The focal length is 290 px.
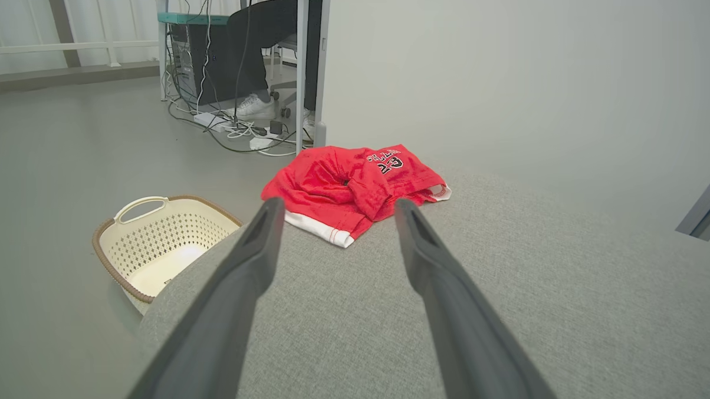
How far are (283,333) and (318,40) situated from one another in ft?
3.52

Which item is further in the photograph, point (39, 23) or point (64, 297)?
point (39, 23)

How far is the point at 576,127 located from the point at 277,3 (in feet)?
4.12

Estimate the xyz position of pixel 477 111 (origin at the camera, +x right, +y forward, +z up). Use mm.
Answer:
(313, 733, 225)

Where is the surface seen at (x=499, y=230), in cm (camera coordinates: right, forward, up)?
(16.6, 33.6, -3.5)

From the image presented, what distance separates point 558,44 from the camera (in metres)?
0.59

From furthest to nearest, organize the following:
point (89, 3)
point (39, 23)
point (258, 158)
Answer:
point (89, 3) → point (39, 23) → point (258, 158)

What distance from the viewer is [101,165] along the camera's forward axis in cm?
116.7

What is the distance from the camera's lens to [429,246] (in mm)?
81

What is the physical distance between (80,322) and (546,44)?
1.20 metres

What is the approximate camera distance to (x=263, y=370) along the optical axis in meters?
0.20

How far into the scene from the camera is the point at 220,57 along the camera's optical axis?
146.0cm

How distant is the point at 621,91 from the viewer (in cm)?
57.6

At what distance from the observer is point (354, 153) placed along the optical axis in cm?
41.8

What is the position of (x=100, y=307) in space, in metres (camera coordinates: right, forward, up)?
(-0.603, 0.657, -0.257)

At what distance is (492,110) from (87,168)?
152.3cm

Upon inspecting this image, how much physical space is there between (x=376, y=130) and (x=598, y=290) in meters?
0.72

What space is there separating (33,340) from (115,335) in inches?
7.04

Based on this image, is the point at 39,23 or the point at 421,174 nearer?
the point at 421,174

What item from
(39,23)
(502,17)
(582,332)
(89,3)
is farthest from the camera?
(89,3)

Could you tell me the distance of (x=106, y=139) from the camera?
4.477 feet

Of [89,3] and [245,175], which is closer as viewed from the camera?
[245,175]

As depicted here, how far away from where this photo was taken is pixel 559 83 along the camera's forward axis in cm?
62.3
